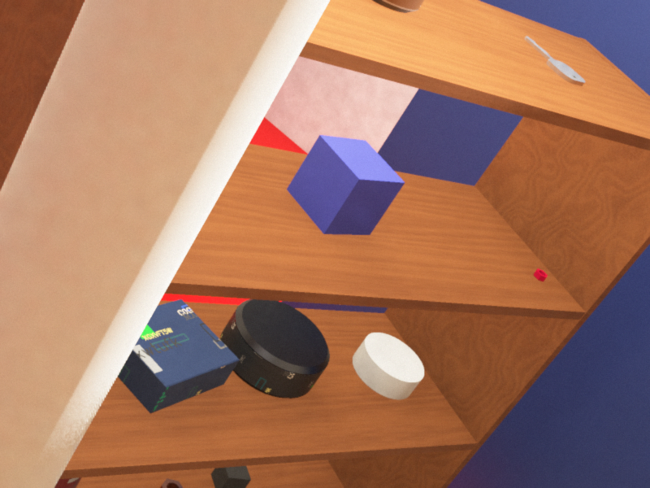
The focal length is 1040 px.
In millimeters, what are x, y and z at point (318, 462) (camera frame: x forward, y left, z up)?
(1038, 6, -217)

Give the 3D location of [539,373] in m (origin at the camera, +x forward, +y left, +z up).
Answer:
(0.872, -0.179, -0.108)

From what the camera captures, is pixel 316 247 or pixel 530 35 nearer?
pixel 316 247

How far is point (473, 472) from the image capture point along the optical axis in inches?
42.70

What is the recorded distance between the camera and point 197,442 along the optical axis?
2.384 feet

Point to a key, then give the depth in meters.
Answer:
(558,66), 0.726 meters

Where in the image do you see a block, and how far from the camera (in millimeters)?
(231, 477), 921 millimeters

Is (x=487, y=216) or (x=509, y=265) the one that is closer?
(x=509, y=265)

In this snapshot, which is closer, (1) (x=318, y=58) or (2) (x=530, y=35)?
(1) (x=318, y=58)

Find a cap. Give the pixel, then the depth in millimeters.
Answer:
(387, 366), 890 millimeters

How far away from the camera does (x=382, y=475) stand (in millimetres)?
990

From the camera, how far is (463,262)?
31.24 inches

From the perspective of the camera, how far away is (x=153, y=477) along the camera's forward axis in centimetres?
90.6

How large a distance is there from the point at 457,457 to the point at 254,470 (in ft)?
0.635

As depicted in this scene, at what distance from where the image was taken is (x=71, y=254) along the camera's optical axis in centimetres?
30.4

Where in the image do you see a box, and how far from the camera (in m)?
(175,359), 0.741 m

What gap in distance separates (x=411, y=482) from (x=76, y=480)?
1.063 feet

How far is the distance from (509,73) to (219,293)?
0.749ft

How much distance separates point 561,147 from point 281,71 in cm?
61.6

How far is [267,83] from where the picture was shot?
0.290m

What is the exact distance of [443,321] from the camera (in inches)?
37.37
